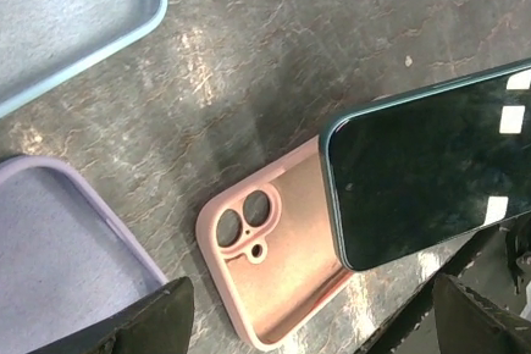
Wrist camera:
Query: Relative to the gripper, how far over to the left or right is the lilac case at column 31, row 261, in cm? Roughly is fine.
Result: left by 9
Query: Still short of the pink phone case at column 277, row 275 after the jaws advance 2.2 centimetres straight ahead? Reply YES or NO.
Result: YES.
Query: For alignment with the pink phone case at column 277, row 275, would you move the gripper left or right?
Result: left
